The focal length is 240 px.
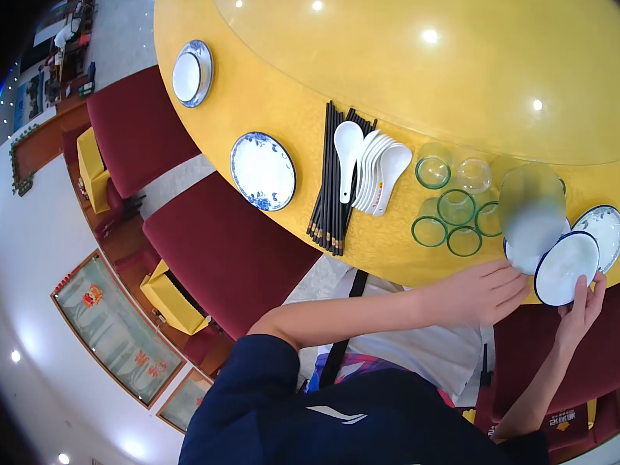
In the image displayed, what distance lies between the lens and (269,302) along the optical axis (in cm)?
62.1

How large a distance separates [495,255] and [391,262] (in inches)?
7.86

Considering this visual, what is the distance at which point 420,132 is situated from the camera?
0.28m

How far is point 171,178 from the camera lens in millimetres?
2032

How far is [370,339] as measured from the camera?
1.524 feet

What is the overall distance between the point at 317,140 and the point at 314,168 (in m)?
0.05

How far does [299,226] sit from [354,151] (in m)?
0.21

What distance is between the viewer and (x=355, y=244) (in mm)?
450

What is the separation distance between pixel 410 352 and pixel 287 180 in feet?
1.43

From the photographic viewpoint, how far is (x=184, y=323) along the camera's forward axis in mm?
2212

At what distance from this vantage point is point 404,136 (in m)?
0.30

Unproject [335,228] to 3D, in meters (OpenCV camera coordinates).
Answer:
(0.047, -0.007, 0.439)

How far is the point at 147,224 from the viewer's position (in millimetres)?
489

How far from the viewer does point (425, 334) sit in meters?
0.44

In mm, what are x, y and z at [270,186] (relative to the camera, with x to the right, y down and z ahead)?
(-80, -91, 468)

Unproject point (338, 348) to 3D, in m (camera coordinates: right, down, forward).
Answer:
(0.057, 0.250, 0.465)
